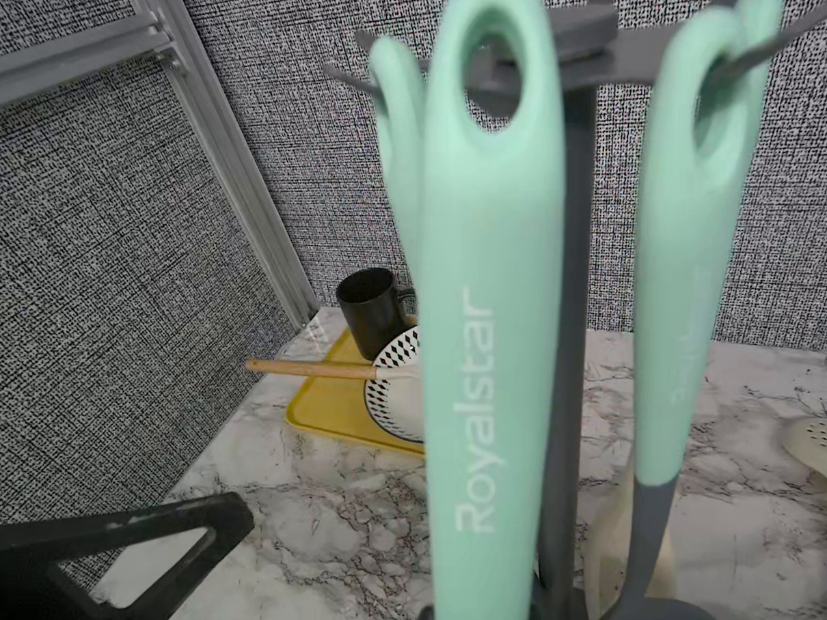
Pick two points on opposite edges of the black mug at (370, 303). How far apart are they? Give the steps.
Actual span ≈ 10.7 cm
Edge pixels: (347, 277), (398, 334)
Span in pixels = √((398 - 347)² + (334 - 277)²) = 76 px
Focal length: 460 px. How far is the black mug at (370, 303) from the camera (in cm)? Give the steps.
Depth = focal length × actual span / span in pixels = 460 × 10.7 / 76 = 64.8 cm
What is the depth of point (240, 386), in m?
0.741
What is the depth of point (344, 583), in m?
0.459
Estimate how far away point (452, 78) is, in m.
0.055
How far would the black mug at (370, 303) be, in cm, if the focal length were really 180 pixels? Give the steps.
Depth = focal length × actual span / span in pixels = 180 × 10.7 / 76 = 25.3 cm
